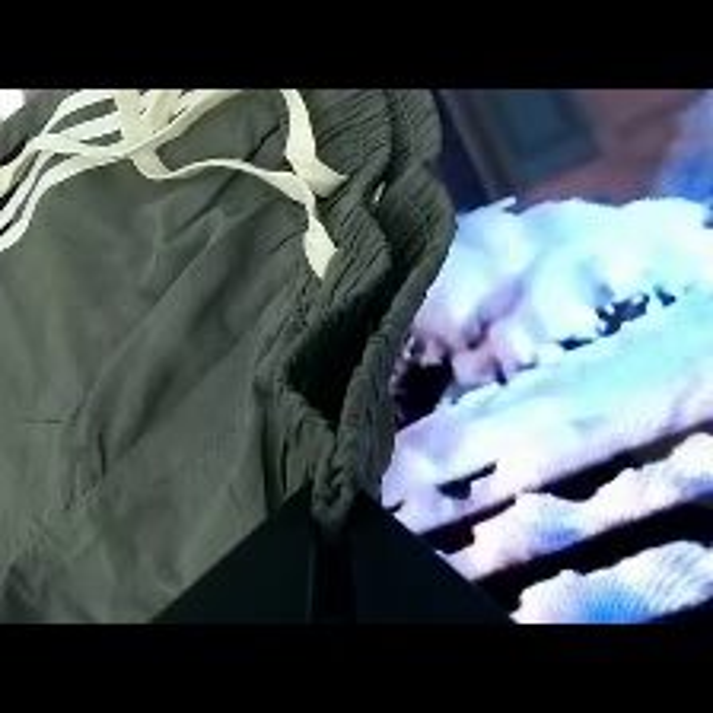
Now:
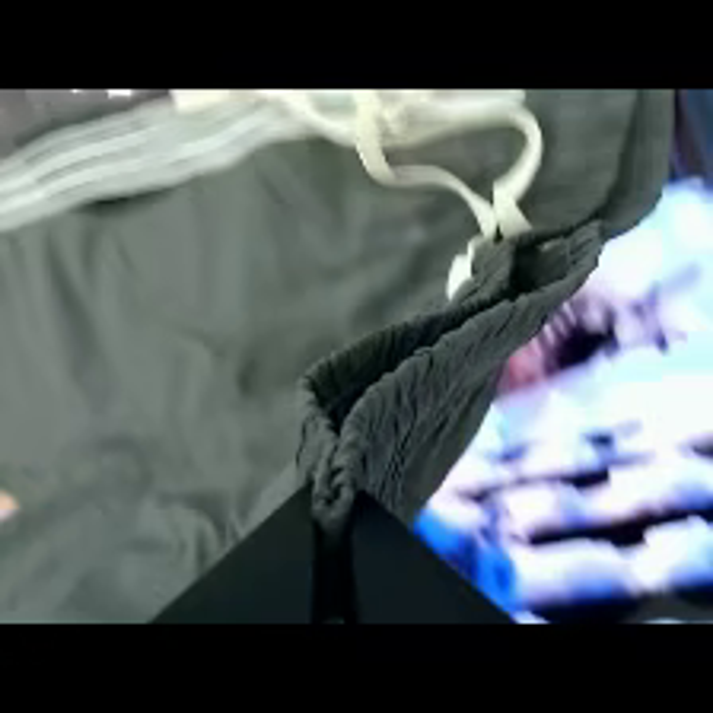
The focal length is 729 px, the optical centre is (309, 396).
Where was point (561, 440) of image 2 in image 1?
[422, 496]
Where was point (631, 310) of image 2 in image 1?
[466, 342]
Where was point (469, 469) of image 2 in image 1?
hidden
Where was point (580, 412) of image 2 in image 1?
[436, 462]
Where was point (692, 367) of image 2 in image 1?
[534, 397]
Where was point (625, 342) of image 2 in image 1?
[467, 381]
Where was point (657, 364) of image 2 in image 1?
[501, 399]
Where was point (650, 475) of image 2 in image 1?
[514, 520]
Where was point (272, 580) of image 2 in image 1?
on the gripper
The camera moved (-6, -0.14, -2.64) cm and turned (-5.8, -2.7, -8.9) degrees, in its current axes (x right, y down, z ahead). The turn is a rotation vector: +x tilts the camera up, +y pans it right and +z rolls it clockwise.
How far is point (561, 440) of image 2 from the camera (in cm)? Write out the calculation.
Same point in image 1: (422, 496)
Lens distortion: small
With the camera's turn undone = (422, 496) rotated by (5.8, 2.7, 8.9) degrees = (445, 441)
Disparity in x = 445 − 561 = -116 px
Pixels from centre = 445 − 309 = 136 px
Depth = (focal length × move right − pixels from centre × move ahead) ÷ disparity = (729 × (-6) − 136 × (-2.64)) ÷ (-116) = (-4374 − (-359.04)) ÷ (-116) = -4014.96 ÷ (-116) = 34.6 cm
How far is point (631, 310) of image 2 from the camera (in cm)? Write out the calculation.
Same point in image 1: (466, 342)
Lens distortion: small
With the camera's turn undone = (466, 342) rotated by (5.8, 2.7, 8.9) degrees = (517, 295)
Disparity in x = 517 − 631 = -114 px
Pixels from centre = 517 − 309 = 208 px
Depth = (focal length × move right − pixels from centre × move ahead) ÷ disparity = (729 × (-6) − 208 × (-2.64)) ÷ (-114) = (-4374 − (-549.12)) ÷ (-114) = -3824.88 ÷ (-114) = 33.6 cm
